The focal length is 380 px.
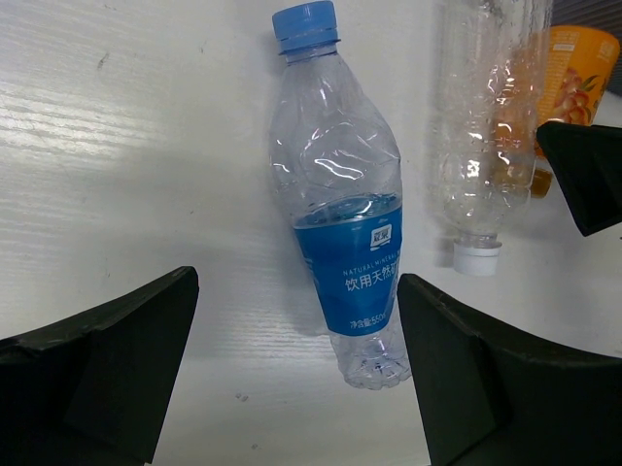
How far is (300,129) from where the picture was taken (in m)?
0.203

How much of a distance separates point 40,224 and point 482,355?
0.670 feet

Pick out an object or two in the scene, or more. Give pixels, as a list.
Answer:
- clear bottle (342,218)

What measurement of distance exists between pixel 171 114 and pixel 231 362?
0.503 feet

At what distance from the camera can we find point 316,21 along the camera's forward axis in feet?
0.601

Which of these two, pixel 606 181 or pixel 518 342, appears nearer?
pixel 518 342

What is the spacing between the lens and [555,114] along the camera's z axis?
0.861ft

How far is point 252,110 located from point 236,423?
201 mm

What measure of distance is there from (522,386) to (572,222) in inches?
15.16

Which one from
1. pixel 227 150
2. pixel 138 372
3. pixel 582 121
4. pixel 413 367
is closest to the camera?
pixel 138 372

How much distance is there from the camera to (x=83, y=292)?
7.88 inches

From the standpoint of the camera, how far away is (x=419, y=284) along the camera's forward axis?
0.126 m

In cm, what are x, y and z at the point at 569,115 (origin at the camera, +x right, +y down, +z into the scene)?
(17.8, -8.4, 26.1)

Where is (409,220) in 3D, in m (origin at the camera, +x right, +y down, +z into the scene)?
(0.074, -0.012, 0.286)

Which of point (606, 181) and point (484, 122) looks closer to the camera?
point (606, 181)

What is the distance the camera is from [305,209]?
0.686 feet

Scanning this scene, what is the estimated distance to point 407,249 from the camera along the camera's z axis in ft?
0.950

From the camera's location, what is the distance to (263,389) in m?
0.256
